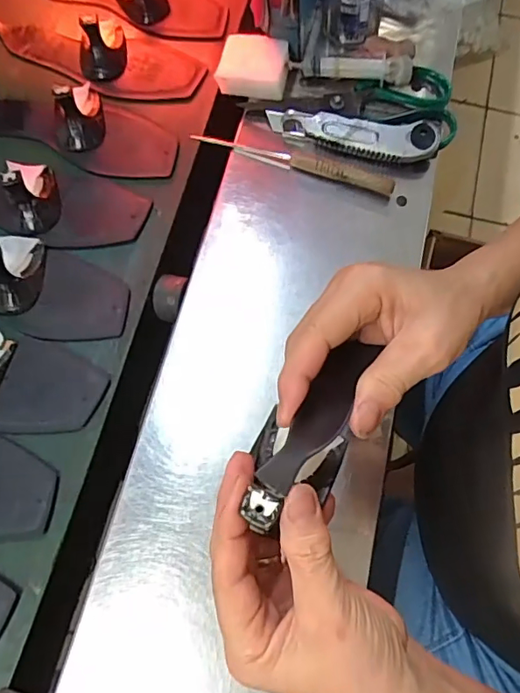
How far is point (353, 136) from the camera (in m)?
0.47
